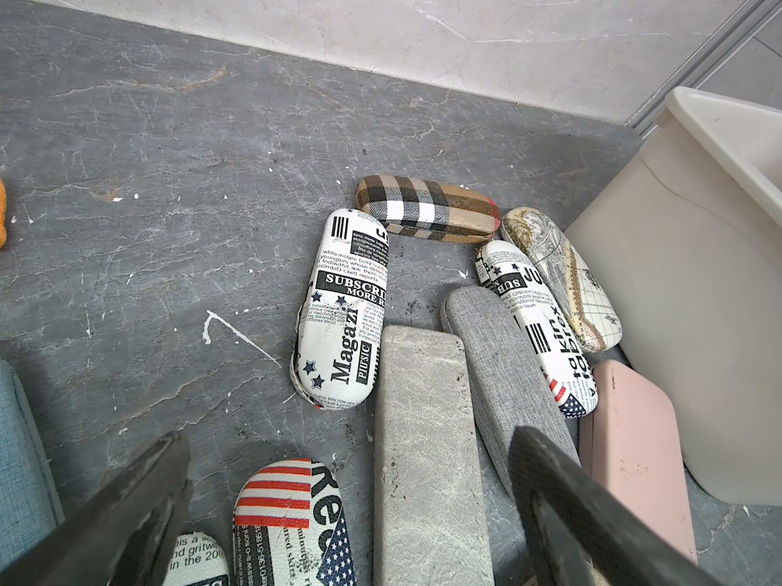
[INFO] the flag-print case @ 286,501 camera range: 18.9 centimeters
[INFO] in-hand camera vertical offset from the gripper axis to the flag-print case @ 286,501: 10.7 centimeters down
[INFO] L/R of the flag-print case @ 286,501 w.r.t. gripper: Left
